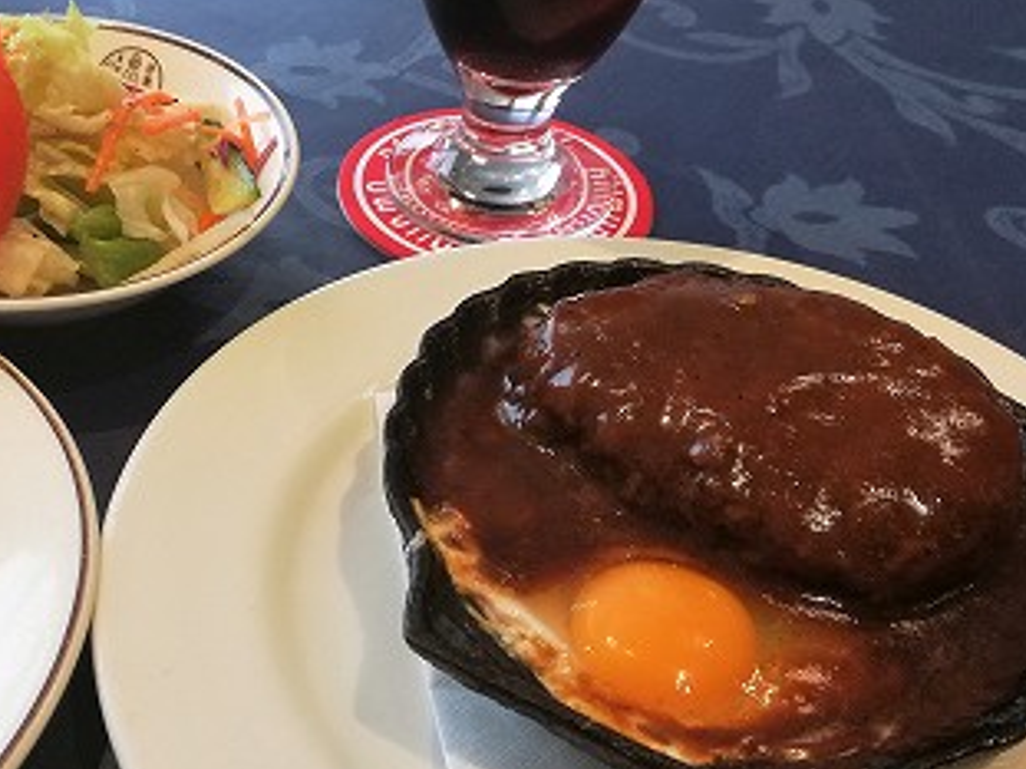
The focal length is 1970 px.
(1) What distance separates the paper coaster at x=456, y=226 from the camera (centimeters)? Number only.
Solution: 59.2
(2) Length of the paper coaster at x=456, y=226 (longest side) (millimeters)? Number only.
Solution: 95
